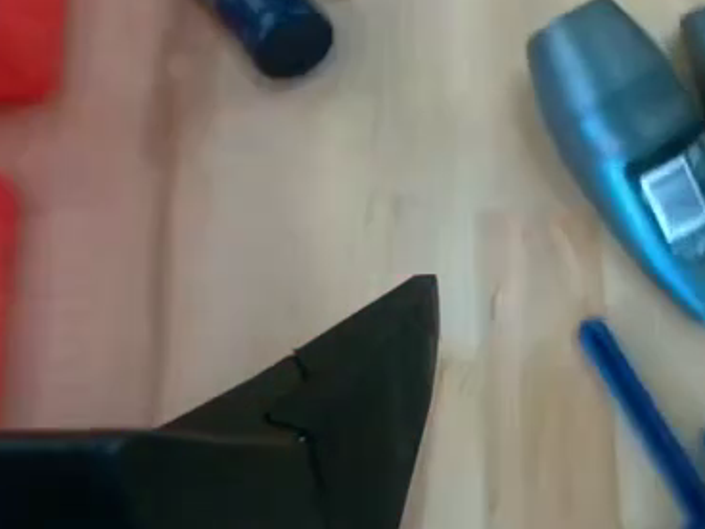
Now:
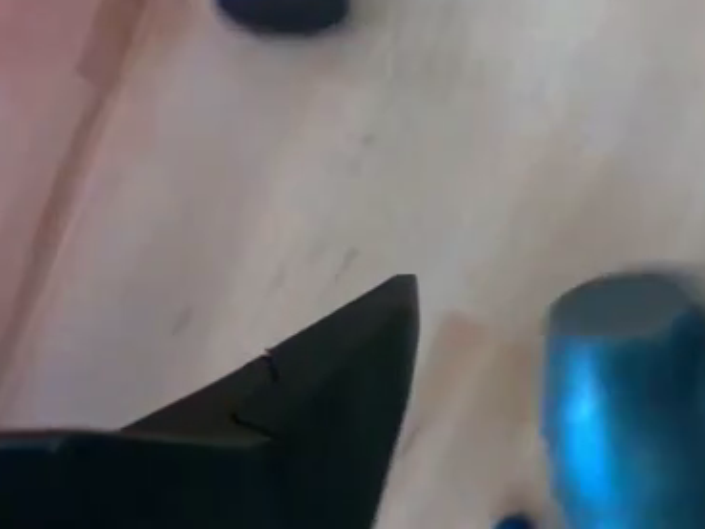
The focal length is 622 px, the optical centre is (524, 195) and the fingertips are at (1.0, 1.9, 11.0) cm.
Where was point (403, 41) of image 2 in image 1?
[371, 63]
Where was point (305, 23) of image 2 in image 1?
[310, 58]
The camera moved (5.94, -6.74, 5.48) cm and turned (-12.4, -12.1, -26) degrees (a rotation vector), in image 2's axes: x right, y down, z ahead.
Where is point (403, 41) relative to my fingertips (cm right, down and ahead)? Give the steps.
In image 1: (371, 63)
Lens distortion: small
Corrected for the turn = (371, 63) rotated by (12.4, 12.1, 26) degrees = (603, -107)
Disparity in x = 603 - 403 = 200 px
Pixels from centre = 603 - 524 = 79 px
Depth = (focal length * move right - pixels from centre * move ahead) / disparity = (622 * 5.94 - 79 * 5.48) / 200 = (3694.68 - 432.92) / 200 = 3261.76 / 200 = 16.3 cm
Right of the camera = (x - centre x) * depth / focal length = (403 - 524) * 16.3 / 622 = -3.2 cm
Down from the camera = (y - centre y) * depth / focal length = (41 - 195) * 16.3 / 622 = -4.0 cm
From the fingertips = (right, down, depth) - fingertips = (-3.2, -4.0, 16.3) - (1.0, 1.9, 11.0) = (-4.2, -5.9, 5.3) cm
Would closing now pinch that exact spot? no
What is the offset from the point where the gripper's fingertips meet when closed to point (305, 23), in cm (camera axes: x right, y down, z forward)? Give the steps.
In image 1: (310, 58)
Lens distortion: small
Corrected for the turn = (310, 58) rotated by (12.4, 12.1, 26) degrees = (548, -137)
Disparity in x = 548 - 305 = 243 px
Pixels from centre = 548 - 524 = 24 px
Depth = (focal length * move right - pixels from centre * move ahead) / disparity = (622 * 5.94 - 24 * 5.48) / 243 = (3694.68 - 131.52) / 243 = 3563.16 / 243 = 14.7 cm
Right of the camera = (x - centre x) * depth / focal length = (305 - 524) * 14.7 / 622 = -5.2 cm
Down from the camera = (y - centre y) * depth / focal length = (23 - 195) * 14.7 / 622 = -4.1 cm
From the fingertips = (right, down, depth) - fingertips = (-5.2, -4.1, 14.7) - (1.0, 1.9, 11.0) = (-6.2, -6.0, 3.7) cm
Would closing now pinch that exact spot? no
